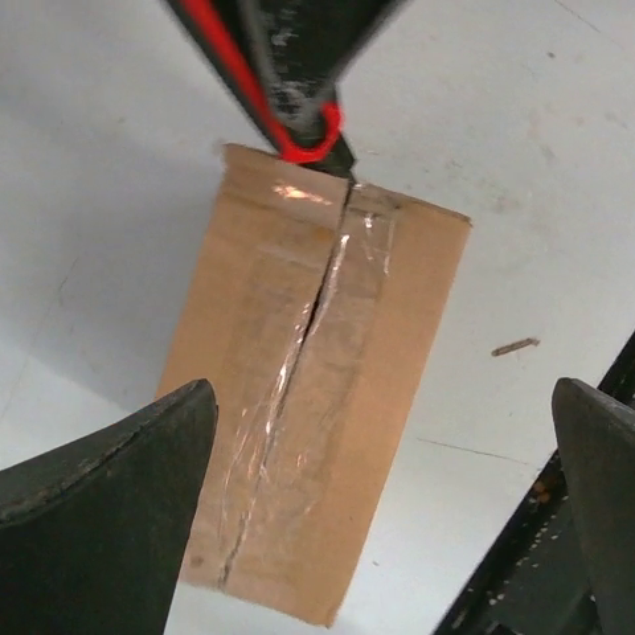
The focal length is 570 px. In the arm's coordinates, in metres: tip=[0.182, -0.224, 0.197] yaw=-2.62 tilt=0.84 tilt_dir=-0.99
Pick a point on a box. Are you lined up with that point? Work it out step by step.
Box: at (328, 261)
Spot straight below the gripper: (397, 355)
Error right in the picture ≈ -0.025 m
Error up in the picture ≈ 0.036 m
Picture right, in the arm's axes = (cos(yaw), sin(yaw)) = (cos(-2.62), sin(-2.62)) = (-0.867, -0.498)
Picture up, in the arm's axes = (-sin(yaw), cos(yaw)) = (0.498, -0.867)
Move = error right × picture right + error up × picture up = -0.025 × (-0.867, -0.498) + 0.036 × (0.498, -0.867) = (0.040, -0.019) m
Goal = tip + move = (0.182, -0.224) + (0.040, -0.019) = (0.222, -0.243) m
Length of the move = √(0.040² + (-0.019)²) = 0.044 m
Lined up (within 0.02 m)? 0.044 ≥ 0.02, so no
